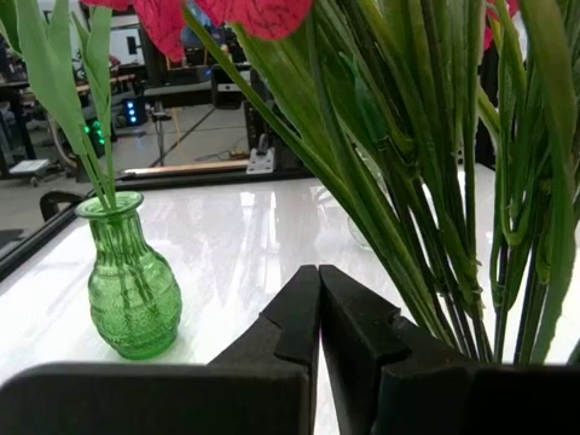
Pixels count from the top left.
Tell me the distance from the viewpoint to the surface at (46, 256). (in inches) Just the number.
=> 19.5
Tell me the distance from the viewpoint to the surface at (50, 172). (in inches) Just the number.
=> 146.3
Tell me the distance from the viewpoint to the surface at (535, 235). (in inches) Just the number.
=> 4.4
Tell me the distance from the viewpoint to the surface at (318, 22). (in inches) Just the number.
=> 3.3
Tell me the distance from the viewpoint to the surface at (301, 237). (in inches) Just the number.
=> 19.5
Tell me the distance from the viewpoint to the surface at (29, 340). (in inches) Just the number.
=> 13.8
